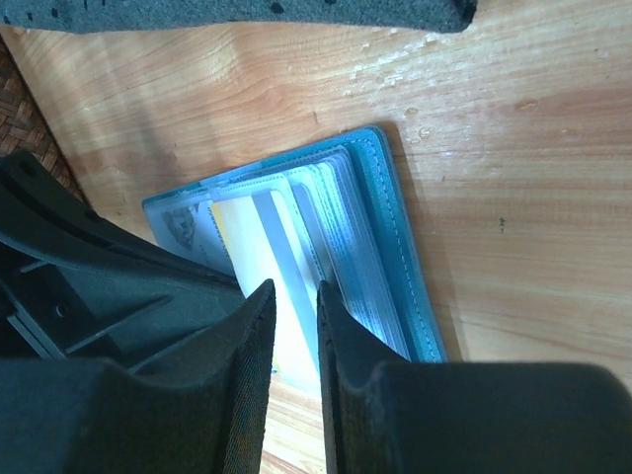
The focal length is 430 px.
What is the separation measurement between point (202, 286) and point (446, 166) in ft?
0.373

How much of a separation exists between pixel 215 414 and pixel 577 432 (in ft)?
0.152

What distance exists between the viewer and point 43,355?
0.561 feet

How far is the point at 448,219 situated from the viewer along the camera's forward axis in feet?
0.421

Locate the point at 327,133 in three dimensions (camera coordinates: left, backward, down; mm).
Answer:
(-4, -145, -35)

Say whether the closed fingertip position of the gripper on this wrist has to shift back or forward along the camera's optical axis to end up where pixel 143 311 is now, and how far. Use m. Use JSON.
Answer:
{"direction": "forward", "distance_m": 0.029}

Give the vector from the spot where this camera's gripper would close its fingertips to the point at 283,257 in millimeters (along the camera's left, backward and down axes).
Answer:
(5, -10, -11)

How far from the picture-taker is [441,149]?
12.1 centimetres

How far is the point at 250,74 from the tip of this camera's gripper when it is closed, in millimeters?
82

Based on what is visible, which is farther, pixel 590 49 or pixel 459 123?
pixel 459 123

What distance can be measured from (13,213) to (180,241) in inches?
2.95

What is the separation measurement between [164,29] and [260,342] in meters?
0.143

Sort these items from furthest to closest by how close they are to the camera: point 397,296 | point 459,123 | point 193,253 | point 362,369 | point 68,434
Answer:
point 193,253 > point 397,296 > point 459,123 > point 362,369 > point 68,434

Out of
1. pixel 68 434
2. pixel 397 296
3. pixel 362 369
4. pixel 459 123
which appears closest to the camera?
pixel 68 434

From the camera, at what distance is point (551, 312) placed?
0.391 ft

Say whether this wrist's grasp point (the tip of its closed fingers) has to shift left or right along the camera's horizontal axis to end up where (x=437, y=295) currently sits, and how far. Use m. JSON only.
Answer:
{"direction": "right", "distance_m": 0.048}

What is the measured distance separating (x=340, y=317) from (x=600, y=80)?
80mm

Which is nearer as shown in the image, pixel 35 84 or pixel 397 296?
pixel 397 296

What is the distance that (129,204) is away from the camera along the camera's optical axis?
0.856 ft

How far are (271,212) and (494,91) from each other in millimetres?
81

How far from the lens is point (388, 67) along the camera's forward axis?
0.122 meters

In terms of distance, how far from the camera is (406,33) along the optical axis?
115 millimetres

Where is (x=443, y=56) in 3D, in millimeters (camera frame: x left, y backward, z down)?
(-34, -111, -48)

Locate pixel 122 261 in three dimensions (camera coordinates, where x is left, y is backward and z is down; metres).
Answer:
(0.081, -0.177, 0.010)

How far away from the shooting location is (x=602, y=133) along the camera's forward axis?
0.096 meters

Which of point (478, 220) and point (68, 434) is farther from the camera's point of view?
point (478, 220)

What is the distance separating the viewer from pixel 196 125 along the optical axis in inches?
7.44
